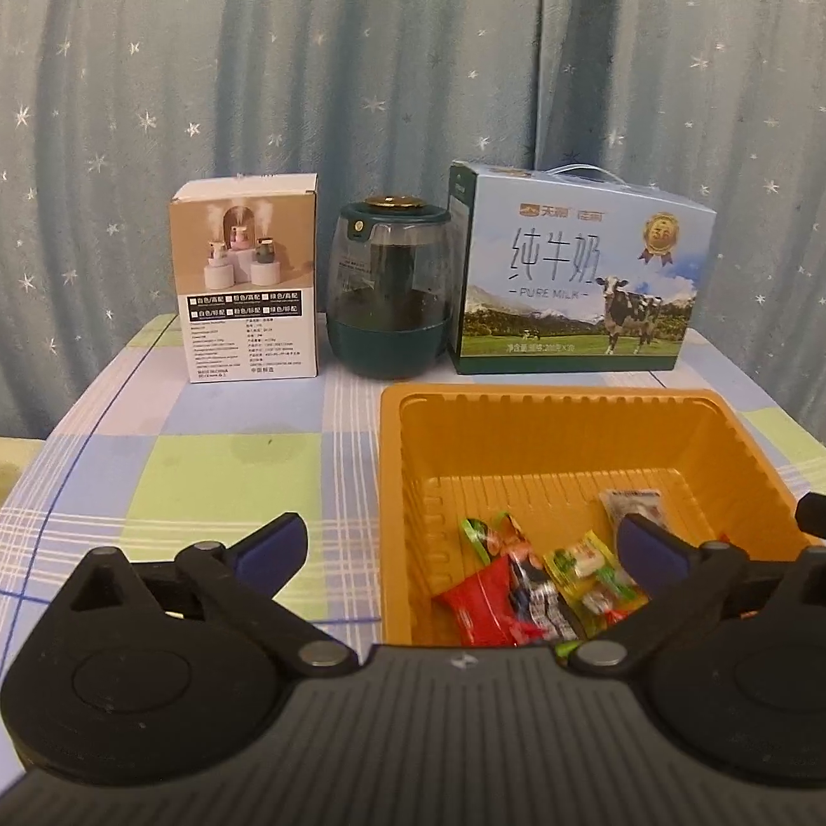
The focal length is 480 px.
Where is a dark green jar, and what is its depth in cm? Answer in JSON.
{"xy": [390, 293], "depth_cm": 39.8}
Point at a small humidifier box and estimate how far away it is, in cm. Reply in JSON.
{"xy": [250, 286], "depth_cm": 38.6}
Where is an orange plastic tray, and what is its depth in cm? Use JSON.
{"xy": [539, 407], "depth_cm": 33.2}
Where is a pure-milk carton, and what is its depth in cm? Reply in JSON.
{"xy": [577, 280], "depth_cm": 45.3}
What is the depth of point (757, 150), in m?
0.588
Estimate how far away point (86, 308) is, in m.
0.559
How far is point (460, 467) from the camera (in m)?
0.344
